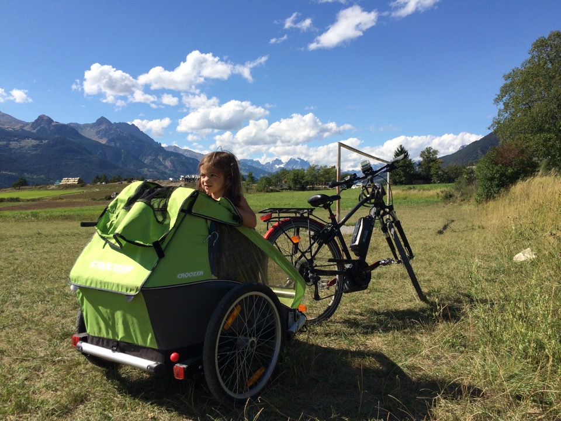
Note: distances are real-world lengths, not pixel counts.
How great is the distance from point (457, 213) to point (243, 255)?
50.4 ft

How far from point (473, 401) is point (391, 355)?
2.78ft

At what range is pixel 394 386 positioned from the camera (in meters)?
2.64

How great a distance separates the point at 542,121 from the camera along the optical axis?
40344mm

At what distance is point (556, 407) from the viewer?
2.06 m

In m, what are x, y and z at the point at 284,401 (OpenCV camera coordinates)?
(0.03, 1.24, 2.41)

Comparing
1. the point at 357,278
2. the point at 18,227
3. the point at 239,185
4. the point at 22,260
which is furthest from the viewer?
the point at 18,227

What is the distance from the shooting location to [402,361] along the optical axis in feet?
9.77

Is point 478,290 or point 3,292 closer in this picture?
point 478,290

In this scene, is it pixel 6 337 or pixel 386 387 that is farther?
pixel 6 337

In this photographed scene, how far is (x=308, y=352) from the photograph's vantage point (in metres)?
3.17

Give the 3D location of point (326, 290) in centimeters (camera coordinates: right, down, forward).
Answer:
(55, 96, 445)

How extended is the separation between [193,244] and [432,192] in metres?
37.5

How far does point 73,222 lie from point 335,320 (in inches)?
912

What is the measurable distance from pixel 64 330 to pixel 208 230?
245cm

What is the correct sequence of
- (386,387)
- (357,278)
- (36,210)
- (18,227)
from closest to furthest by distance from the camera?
(386,387), (357,278), (18,227), (36,210)

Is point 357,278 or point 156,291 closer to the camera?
point 156,291

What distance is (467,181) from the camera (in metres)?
25.4

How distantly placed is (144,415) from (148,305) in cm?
78

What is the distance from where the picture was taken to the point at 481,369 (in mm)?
2520

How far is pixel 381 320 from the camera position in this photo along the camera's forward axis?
4016 millimetres

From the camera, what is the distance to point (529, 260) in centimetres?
500

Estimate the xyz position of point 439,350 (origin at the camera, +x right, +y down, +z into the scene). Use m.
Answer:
(1.33, 1.16, 3.09)
